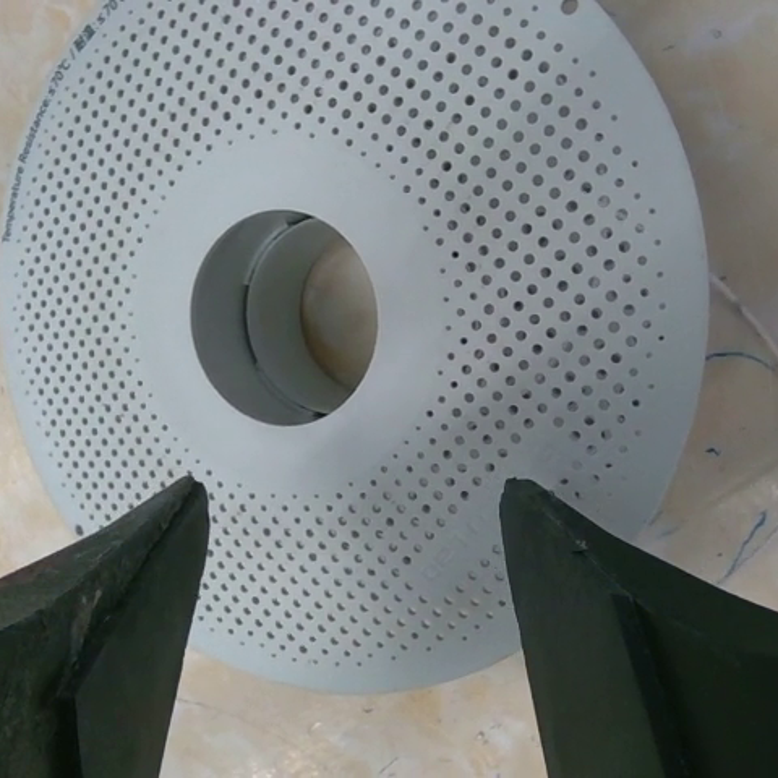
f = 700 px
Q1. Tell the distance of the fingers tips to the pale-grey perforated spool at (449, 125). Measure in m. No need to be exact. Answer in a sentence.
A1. From the fingertips, the distance to the pale-grey perforated spool comes to 0.08 m.

